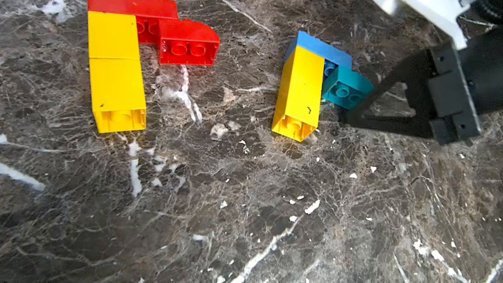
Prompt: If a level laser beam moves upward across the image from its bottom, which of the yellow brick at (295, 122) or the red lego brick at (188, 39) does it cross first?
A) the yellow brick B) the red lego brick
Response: A

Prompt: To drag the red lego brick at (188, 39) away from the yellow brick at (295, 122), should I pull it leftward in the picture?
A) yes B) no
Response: A

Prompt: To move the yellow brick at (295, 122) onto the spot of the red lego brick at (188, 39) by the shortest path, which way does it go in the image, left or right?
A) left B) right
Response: A

